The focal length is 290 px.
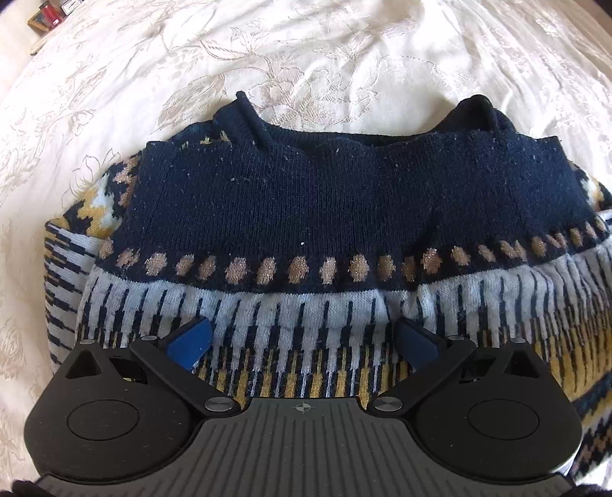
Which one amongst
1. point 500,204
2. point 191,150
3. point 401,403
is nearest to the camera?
point 401,403

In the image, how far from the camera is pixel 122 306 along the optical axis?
0.115 m

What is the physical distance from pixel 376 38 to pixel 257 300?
20.9cm

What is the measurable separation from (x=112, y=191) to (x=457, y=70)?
0.835 ft

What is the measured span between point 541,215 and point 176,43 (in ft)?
1.027

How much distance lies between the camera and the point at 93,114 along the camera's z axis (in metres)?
0.174

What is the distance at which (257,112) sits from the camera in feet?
0.520

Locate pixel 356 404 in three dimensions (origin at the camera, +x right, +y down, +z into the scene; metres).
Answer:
(0.013, 0.036, 0.061)

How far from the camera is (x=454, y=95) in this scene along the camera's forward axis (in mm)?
152

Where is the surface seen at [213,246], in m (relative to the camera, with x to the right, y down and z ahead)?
(-0.040, -0.004, 0.123)

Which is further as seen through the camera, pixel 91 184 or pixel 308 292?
pixel 91 184

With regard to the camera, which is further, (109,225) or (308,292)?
(109,225)

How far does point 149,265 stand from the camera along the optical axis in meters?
0.119

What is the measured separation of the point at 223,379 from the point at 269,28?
0.260 metres

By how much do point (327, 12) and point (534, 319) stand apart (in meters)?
0.283

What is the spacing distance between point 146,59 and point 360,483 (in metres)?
0.316

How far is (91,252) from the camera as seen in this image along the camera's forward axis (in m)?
0.133

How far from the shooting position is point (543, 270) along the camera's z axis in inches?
3.98

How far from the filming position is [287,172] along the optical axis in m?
0.129

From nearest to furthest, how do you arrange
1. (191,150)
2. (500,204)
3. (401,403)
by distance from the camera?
(401,403) < (500,204) < (191,150)

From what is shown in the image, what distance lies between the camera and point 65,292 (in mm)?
121

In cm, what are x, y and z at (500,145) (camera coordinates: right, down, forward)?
(11.0, -6.1, 12.1)
